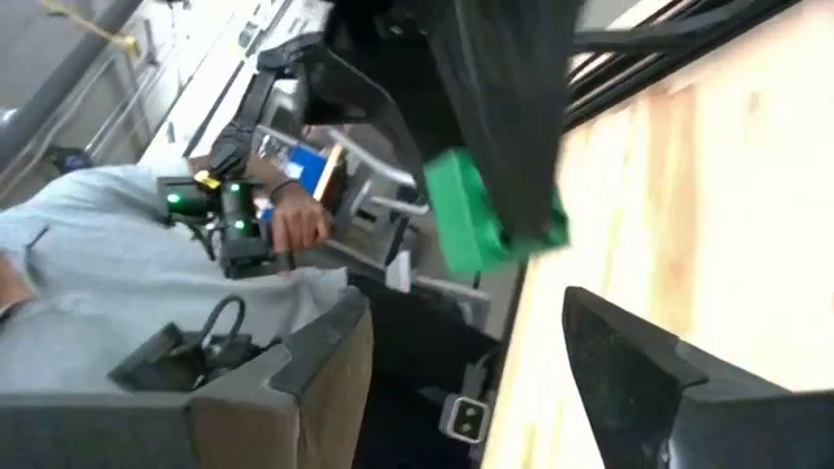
**How far must the arm move sideways so the gripper is aligned with the green block?**
Right: 3 millimetres

**How much up or down, in gripper terms, separates the jaws' aim from the green block?**
Up: 16 millimetres

